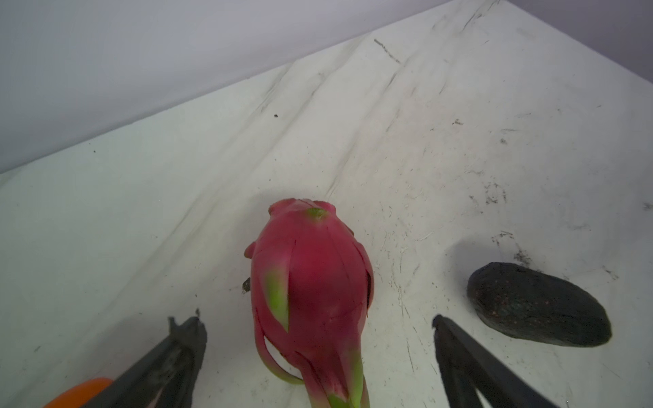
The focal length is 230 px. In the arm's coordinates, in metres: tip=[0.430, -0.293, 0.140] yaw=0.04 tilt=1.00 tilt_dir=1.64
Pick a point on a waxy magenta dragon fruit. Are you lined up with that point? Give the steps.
Waxy magenta dragon fruit: pixel (310, 275)
Going straight down, the gripper lands at: (323, 338)
Error right in the image: about -0.008 m
Error up in the image: about 0.032 m
Image right, in the arm's axes = (cos(yaw), sin(yaw)) = (cos(0.04), sin(0.04)) = (0.999, 0.040)
Image up, in the arm's axes = (-sin(yaw), cos(yaw)) = (-0.040, 0.999)
Move = error right * image right + error up * image up = -0.008 * (0.999, 0.040) + 0.032 * (-0.040, 0.999) = (-0.009, 0.032) m
Target = tip + move = (0.430, -0.293) + (-0.009, 0.032) = (0.421, -0.261) m
Length of the move = sqrt((-0.009)^2 + 0.032^2) = 0.033 m
Lined up (within 0.02 m)? 0.033 >= 0.02, so no
